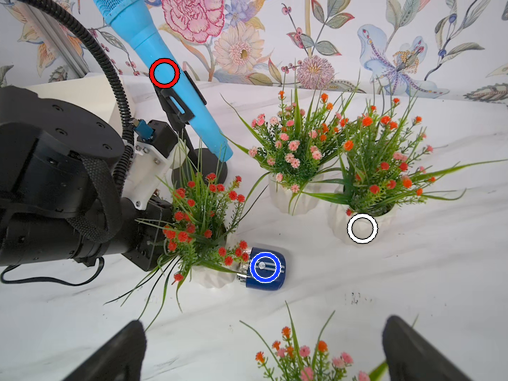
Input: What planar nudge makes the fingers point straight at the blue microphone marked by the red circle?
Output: left by 0.120 m, then up by 0.091 m
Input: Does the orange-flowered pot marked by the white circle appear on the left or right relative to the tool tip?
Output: right
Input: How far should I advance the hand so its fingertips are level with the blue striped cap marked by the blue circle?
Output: about 0.207 m
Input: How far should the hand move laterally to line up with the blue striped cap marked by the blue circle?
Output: right by 0.005 m
